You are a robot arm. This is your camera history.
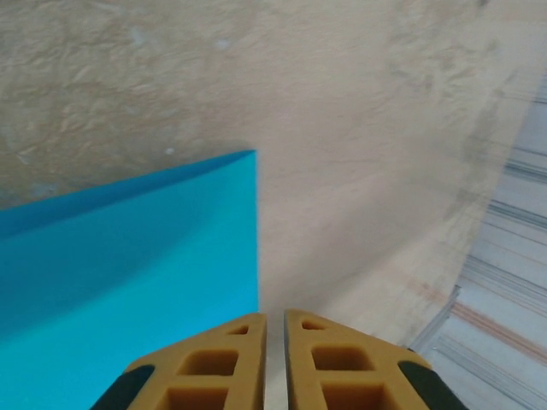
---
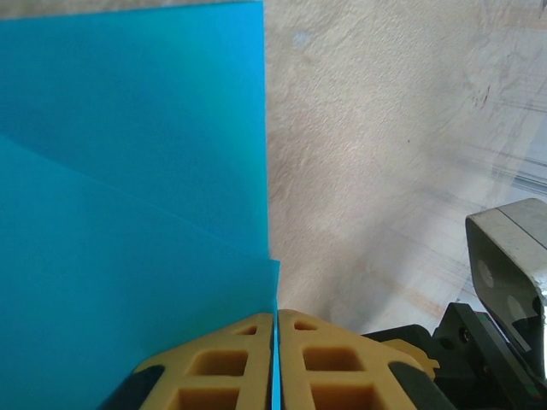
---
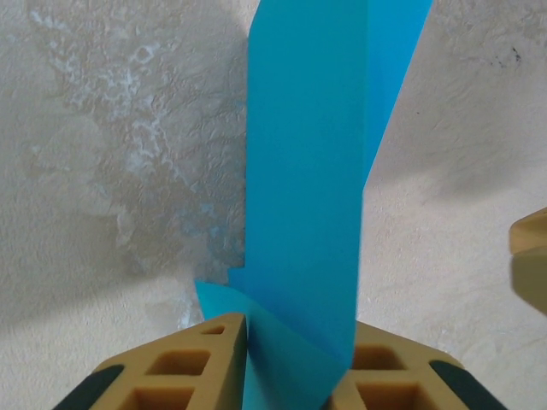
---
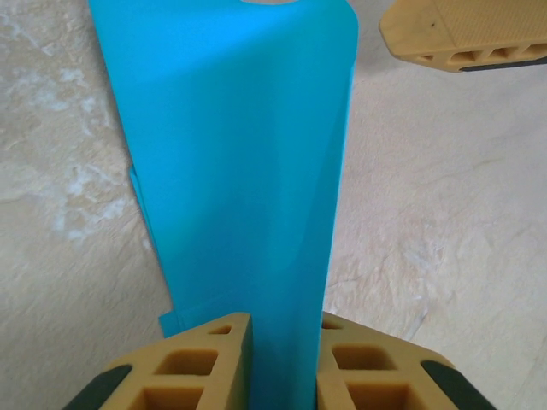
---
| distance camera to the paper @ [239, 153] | 10.8cm |
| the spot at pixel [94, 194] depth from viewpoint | 9.2cm |
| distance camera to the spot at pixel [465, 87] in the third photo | 19.3cm |
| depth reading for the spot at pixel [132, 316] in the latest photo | 8.7cm |
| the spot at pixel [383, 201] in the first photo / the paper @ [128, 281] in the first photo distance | 17.9cm |
